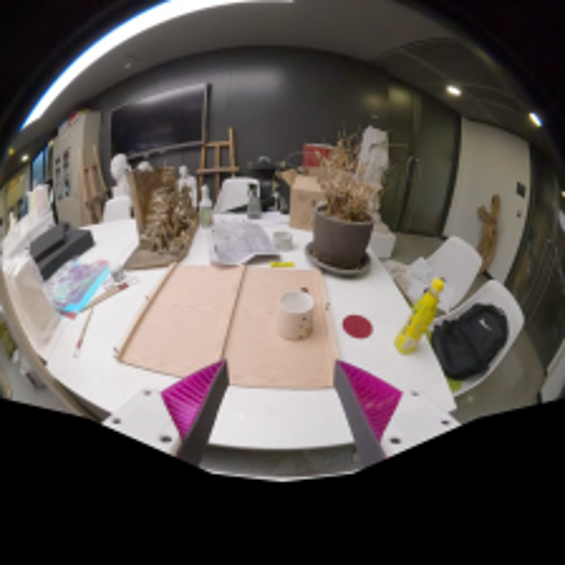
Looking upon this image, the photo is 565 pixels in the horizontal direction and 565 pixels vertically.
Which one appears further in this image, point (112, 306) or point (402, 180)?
point (402, 180)

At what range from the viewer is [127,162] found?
6.961 feet

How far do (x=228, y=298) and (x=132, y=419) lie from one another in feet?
1.907

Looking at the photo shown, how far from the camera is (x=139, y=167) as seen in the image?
82.37 inches

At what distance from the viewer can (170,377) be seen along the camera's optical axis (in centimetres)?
42.5

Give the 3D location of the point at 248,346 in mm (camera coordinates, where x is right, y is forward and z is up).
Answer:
(-84, 521, -159)

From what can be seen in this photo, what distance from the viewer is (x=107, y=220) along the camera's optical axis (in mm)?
1686

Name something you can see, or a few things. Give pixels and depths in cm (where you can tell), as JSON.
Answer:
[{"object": "dark bag", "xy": [470, 341]}, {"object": "small pale cup", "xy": [296, 311]}, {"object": "tan cutting board", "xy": [256, 339], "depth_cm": 54.2}, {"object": "potted plant", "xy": [341, 238], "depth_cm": 72.8}, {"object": "yellow bottle", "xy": [422, 316], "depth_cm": 43.5}, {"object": "white table", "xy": [278, 425], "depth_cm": 36.5}]

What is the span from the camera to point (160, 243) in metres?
0.784

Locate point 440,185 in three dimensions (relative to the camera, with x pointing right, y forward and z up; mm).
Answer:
(2774, 2848, 1702)

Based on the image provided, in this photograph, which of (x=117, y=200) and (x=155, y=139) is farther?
(x=155, y=139)

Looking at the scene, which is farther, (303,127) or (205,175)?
(205,175)

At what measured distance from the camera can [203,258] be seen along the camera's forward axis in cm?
85.9

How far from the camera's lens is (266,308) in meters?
0.638

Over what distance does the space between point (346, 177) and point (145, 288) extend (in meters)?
0.828

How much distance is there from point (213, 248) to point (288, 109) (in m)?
2.316

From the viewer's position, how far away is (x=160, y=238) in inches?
30.61

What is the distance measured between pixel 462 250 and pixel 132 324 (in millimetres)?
1762
